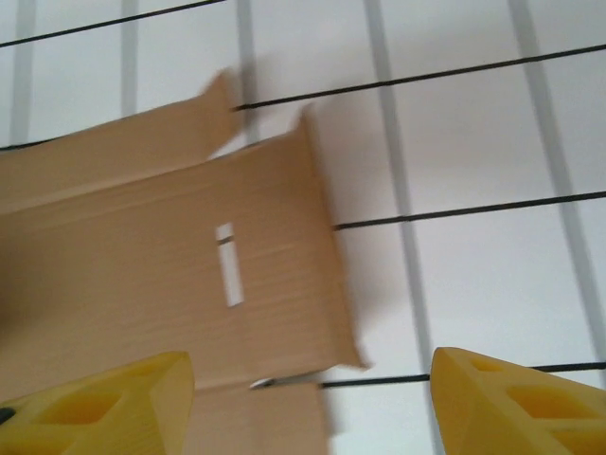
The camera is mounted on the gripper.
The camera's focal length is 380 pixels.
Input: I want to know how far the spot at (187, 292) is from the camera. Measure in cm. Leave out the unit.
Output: 26.0
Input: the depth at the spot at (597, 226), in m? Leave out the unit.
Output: 0.227
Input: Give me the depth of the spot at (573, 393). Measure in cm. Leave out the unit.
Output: 6.6
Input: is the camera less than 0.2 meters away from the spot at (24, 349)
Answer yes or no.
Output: No.
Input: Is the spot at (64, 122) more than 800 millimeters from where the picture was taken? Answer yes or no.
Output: No.
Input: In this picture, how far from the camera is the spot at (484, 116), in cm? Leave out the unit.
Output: 25.1
